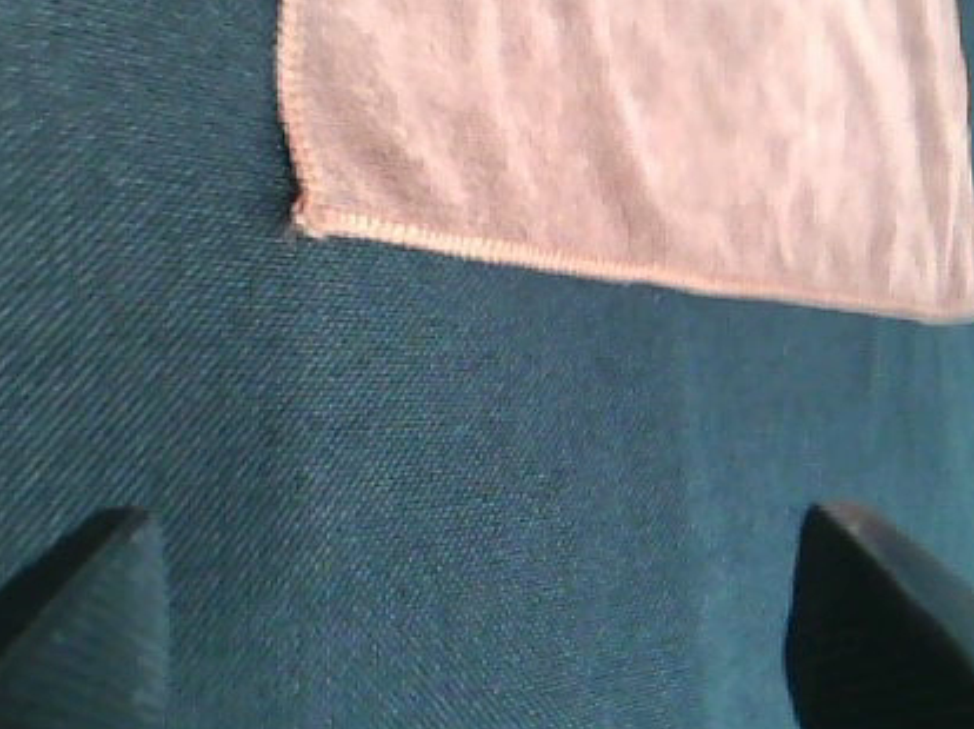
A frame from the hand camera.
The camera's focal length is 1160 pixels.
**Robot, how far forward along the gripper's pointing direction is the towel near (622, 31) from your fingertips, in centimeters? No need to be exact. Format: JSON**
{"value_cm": 22}

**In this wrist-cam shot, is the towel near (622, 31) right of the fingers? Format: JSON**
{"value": true}

